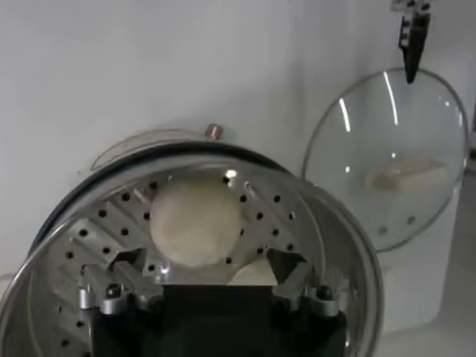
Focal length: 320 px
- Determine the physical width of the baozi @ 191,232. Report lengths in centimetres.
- Approximately 7.2 centimetres.
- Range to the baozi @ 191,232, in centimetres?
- Looks like 24.1 centimetres.
